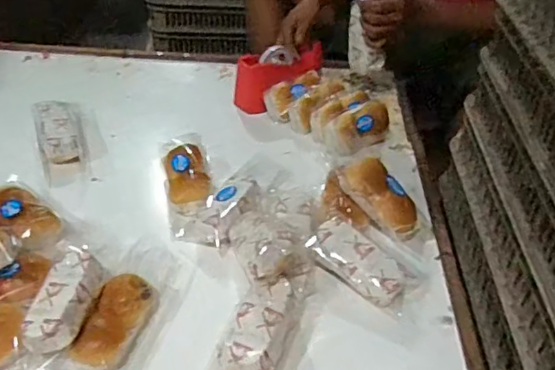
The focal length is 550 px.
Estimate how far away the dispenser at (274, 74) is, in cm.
115.1
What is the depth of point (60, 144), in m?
0.98
